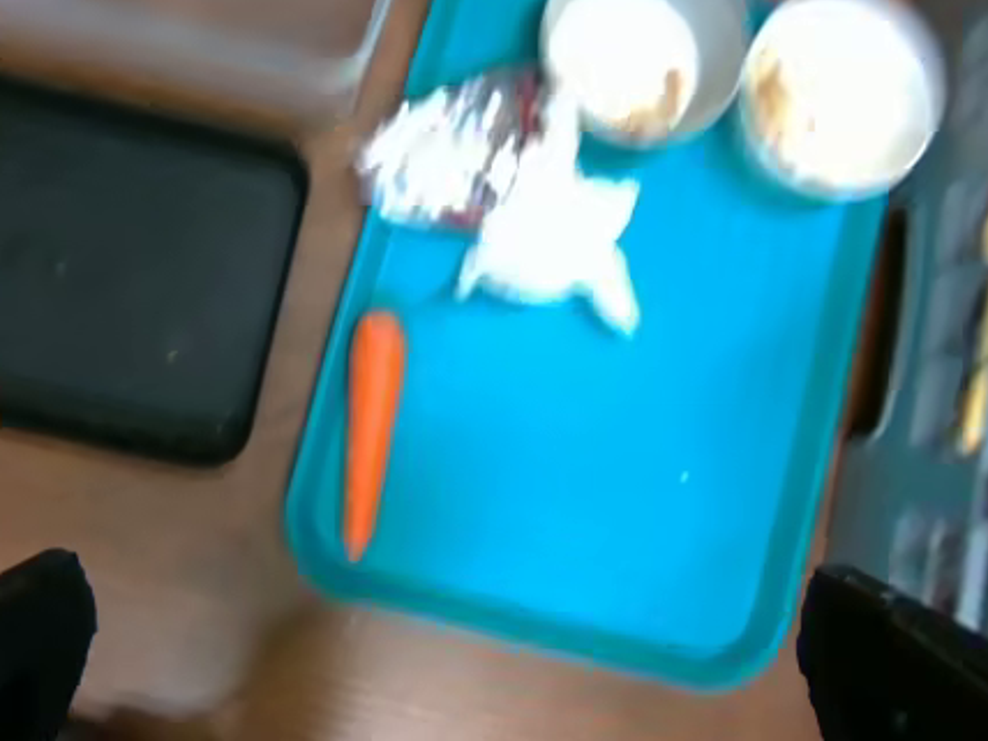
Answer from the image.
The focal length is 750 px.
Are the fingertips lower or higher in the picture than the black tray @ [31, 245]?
lower
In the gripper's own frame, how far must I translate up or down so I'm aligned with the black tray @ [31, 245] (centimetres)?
7.2 down
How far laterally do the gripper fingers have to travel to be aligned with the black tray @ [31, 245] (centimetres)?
23.6 to the left
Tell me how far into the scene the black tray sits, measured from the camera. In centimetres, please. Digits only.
42.2
